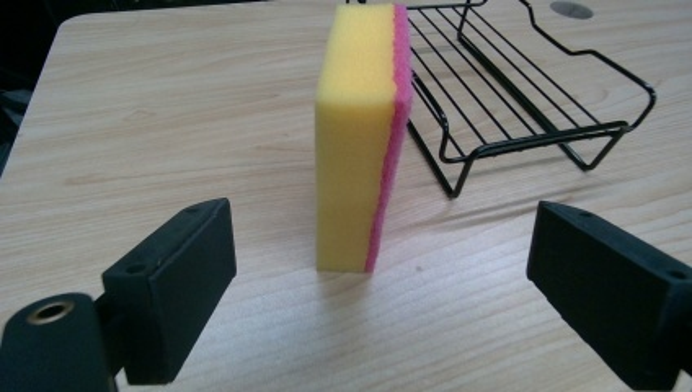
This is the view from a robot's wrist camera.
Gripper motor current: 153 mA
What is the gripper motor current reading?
153 mA

So how far away from us is point [487, 306] in this picture?
7.2 in

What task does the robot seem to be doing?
It seems to be about to pick up the object standing between its gripper jaws.

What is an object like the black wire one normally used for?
It is normally used to hold or drain items placed on its wires.

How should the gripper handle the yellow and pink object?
Close the jaws gently on its sides, since it is soft and could tip over or get squashed.

So how far is point [487, 306] from the sponge at [359, 139]?
4.8 in

Of the sponge at [359, 139] and point [46, 106], which has the smaller depth?
the sponge at [359, 139]

